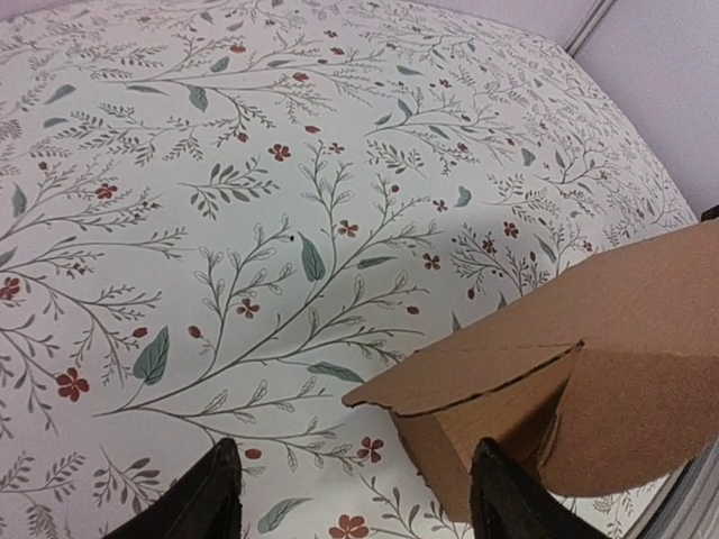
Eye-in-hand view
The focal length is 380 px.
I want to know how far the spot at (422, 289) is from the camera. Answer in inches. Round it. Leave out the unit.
10
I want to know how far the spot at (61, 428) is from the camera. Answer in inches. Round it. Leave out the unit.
6
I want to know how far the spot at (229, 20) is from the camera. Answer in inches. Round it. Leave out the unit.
14
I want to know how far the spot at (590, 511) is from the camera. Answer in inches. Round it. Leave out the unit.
8
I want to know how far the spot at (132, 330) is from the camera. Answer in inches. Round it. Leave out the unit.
7
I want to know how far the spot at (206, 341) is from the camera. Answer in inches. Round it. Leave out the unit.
8
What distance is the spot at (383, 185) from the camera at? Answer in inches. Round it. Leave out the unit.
11
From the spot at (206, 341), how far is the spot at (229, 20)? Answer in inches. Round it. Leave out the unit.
14
